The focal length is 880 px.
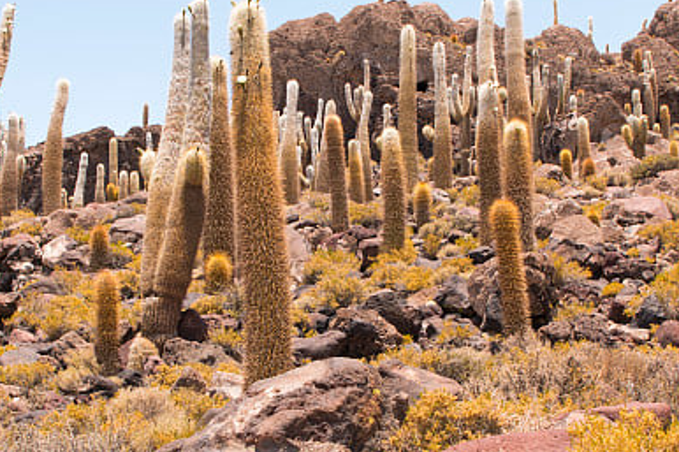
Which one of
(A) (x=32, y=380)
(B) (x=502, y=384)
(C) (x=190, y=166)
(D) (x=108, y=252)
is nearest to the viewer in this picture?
(B) (x=502, y=384)

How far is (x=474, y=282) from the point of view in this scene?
48.3 ft

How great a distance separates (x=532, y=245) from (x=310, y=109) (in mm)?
39134

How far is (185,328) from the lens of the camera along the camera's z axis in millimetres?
14511

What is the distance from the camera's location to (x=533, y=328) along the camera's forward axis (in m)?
13.5

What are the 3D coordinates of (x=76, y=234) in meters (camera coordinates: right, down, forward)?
(-7.11, 0.25, 23.72)

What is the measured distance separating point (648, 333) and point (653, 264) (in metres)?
4.15

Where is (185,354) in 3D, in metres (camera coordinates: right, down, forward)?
(-2.34, 1.95, 13.24)

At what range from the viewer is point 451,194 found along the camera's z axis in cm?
2726

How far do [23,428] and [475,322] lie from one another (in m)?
7.70

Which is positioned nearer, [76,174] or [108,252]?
[108,252]

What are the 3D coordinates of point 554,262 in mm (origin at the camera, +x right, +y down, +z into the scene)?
(3922, 683, 16072)

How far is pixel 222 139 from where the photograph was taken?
53.2 ft

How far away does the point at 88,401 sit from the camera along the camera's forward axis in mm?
11019

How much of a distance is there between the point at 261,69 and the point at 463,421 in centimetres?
497

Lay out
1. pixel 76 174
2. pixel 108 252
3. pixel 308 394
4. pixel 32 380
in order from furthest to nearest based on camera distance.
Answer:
pixel 76 174 > pixel 108 252 > pixel 32 380 > pixel 308 394

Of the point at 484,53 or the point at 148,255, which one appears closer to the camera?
the point at 148,255

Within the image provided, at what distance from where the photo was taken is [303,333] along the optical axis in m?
14.1

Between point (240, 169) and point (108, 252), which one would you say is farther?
point (108, 252)

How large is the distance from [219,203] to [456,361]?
7.02 meters

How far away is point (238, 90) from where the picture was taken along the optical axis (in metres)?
10.3

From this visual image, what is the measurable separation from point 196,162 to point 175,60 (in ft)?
14.5

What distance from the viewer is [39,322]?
15.7 m
